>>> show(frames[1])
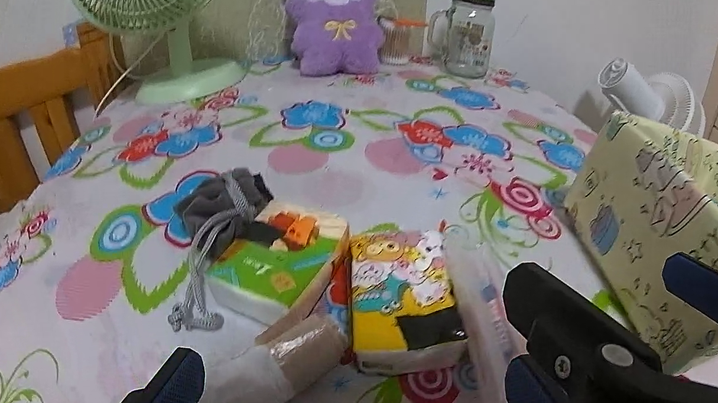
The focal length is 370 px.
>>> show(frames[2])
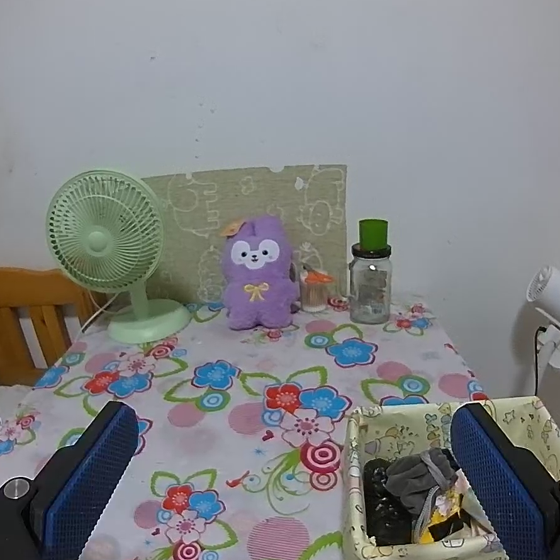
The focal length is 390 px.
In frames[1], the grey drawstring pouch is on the left.
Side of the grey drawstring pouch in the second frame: right.
